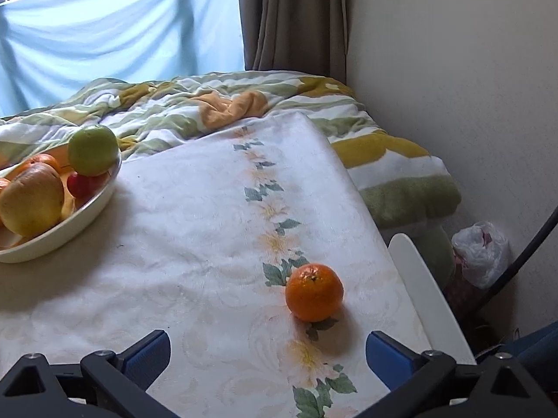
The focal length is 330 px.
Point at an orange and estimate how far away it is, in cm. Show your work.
Location: (314, 291)
Opposite edges: (303, 264), (324, 320)
Size in pixels = sqrt((324 - 303)^2 + (320 - 264)^2) = 60 px
True size ≈ 3.7 cm
Distance = focal length * true size / size in pixels = 330 * 3.7 / 60 = 20.4 cm
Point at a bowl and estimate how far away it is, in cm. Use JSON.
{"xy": [57, 237], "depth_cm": 23.2}
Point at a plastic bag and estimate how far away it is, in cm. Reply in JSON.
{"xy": [479, 250], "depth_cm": 59.1}
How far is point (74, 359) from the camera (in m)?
0.184
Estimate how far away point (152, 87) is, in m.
1.021
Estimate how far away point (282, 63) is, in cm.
122.2
